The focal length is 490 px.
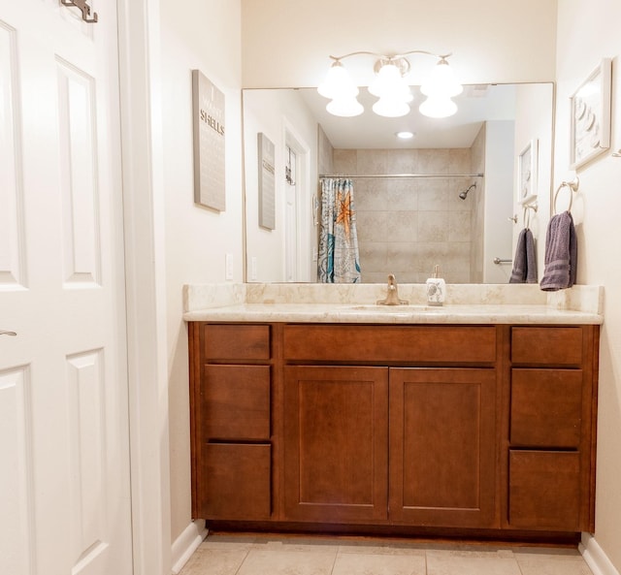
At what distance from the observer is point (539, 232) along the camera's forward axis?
2.29m

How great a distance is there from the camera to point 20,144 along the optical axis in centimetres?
114

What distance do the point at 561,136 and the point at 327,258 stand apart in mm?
1200

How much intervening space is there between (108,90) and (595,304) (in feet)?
5.89

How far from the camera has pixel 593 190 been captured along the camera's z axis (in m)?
1.83

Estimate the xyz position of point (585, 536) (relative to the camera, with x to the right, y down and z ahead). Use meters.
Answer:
(1.02, 0.92, 1.81)

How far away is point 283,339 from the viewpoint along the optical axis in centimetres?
186

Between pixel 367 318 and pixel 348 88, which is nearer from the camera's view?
pixel 367 318

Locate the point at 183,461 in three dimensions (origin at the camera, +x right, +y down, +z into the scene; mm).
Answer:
(-469, 644, 1814)

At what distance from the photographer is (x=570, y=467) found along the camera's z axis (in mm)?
1776

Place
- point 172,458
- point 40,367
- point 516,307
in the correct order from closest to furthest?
point 40,367 < point 172,458 < point 516,307

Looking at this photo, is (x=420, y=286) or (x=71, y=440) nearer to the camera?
(x=71, y=440)

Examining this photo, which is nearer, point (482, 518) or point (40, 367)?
point (40, 367)

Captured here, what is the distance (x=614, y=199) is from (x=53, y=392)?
1.80 metres

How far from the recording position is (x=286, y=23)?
7.94ft

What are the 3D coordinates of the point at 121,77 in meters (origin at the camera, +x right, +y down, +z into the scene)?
(-0.59, -0.65, 1.52)

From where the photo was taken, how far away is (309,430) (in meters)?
1.86

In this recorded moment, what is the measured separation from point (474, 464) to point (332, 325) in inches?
29.0

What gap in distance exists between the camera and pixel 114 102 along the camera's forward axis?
4.94 feet

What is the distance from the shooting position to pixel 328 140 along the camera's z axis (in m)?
2.46

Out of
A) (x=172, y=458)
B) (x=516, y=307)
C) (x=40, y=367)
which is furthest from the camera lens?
(x=516, y=307)

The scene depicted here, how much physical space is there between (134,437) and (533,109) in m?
2.22

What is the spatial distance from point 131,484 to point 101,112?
116 centimetres
